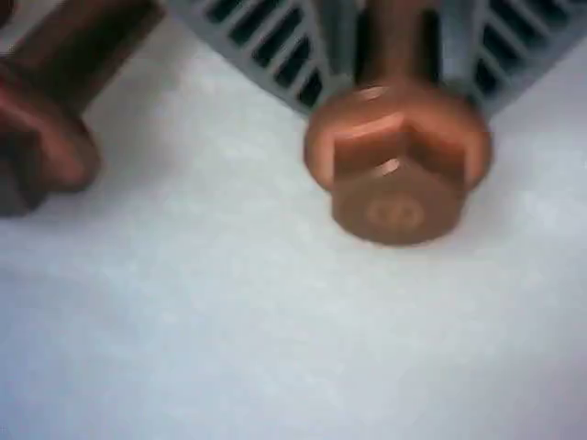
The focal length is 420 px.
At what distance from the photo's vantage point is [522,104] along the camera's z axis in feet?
0.32

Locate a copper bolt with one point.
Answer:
(396,160)
